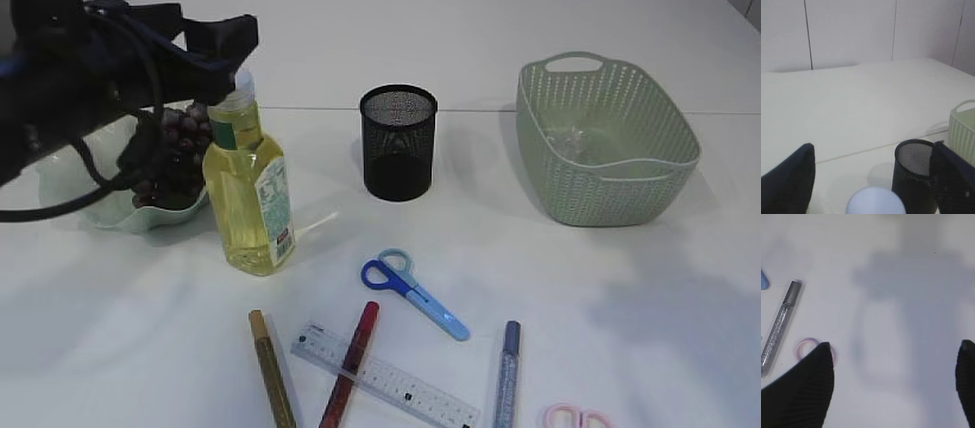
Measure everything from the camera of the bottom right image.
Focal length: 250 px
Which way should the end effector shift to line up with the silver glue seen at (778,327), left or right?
left

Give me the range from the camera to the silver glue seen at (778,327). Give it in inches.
12.9 inches

